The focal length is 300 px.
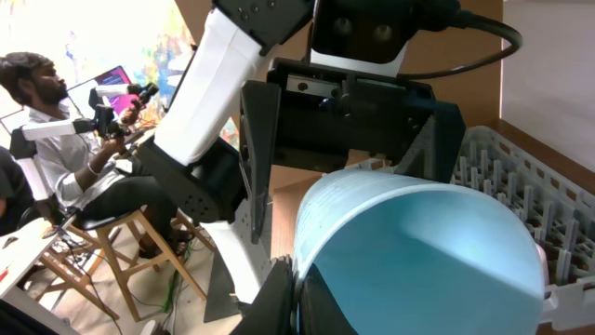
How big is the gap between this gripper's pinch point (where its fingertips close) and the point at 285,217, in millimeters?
842

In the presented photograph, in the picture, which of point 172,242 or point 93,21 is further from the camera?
point 93,21

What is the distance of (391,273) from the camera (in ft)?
0.459

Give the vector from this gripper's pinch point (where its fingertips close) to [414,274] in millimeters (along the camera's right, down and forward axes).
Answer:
(53, 13, 38)

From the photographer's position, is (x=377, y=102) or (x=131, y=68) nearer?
(x=377, y=102)

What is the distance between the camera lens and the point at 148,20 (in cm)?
222.7

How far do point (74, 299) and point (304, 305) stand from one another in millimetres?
2752

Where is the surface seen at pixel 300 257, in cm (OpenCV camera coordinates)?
(0.2, 2.6, 8.7)

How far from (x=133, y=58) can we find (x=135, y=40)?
0.133 meters

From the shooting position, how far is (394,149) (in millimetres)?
184

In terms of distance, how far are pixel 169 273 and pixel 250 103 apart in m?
2.200

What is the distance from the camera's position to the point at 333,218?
0.086 metres

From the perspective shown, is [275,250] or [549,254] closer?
[549,254]

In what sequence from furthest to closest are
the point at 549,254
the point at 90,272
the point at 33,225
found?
the point at 90,272
the point at 33,225
the point at 549,254

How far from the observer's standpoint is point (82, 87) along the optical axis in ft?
6.819

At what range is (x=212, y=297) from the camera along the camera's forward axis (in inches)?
69.43

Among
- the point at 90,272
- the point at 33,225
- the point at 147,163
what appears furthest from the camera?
the point at 90,272

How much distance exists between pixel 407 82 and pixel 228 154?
274 mm

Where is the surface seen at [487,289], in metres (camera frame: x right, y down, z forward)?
(0.068, 0.044, 0.106)

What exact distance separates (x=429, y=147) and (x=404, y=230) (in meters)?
0.046

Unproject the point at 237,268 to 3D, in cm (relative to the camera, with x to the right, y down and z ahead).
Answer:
(-8.9, 15.8, 46.6)

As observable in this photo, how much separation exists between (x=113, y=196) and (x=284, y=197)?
1.002 meters

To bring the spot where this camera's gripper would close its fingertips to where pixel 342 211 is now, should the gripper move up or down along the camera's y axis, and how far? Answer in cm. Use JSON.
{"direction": "up", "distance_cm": 2.2}

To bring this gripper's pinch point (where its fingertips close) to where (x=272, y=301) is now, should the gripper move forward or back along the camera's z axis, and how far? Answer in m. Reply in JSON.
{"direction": "back", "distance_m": 0.028}

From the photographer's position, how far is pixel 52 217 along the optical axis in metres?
1.356

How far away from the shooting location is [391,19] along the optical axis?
132 millimetres

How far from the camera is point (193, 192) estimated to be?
0.359m
